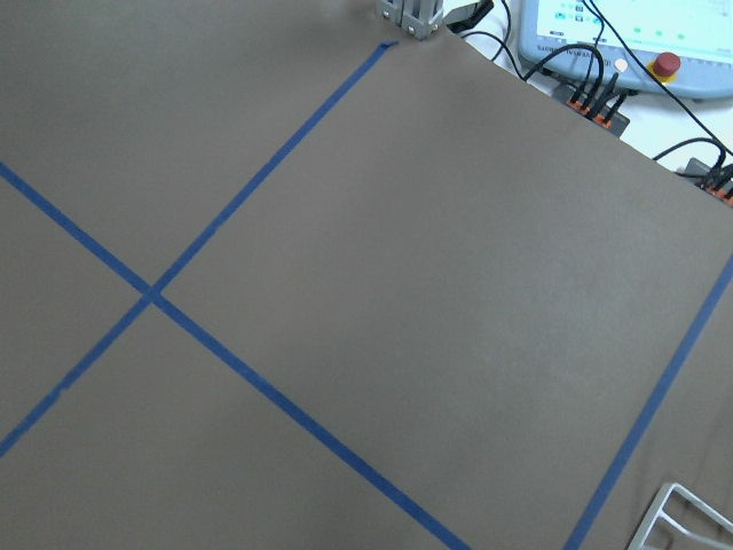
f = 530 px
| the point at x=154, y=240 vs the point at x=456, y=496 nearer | point at x=456, y=496 |
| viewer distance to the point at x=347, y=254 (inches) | 18.9 |
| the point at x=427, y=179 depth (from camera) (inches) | 20.0 |
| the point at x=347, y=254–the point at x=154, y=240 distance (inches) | 6.9 |
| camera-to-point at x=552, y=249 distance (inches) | 19.2 |
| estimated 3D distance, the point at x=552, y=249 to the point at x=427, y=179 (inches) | 5.2 |
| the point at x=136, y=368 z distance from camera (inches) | 17.3 |
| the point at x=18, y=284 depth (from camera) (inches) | 18.1 |
